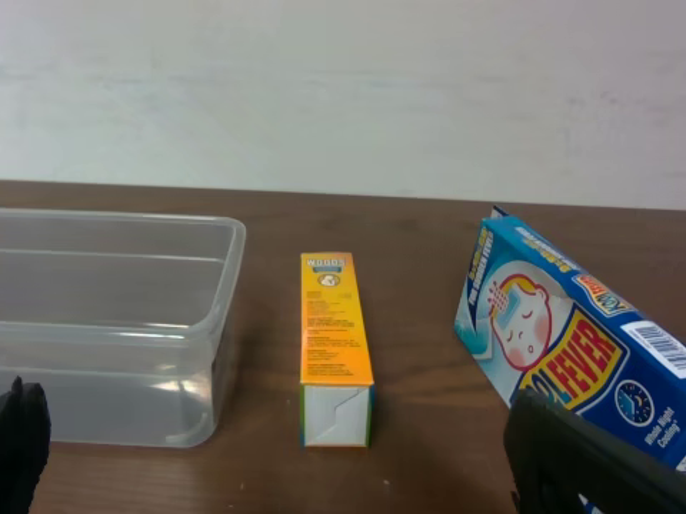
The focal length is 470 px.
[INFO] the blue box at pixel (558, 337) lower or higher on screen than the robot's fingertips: higher
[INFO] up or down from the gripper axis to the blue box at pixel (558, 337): down
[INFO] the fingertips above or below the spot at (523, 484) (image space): above
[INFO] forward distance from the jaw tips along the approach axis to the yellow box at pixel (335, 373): 14 cm
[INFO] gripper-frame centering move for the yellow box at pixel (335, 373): right by 3 cm, then down by 10 cm
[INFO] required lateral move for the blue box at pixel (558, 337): right
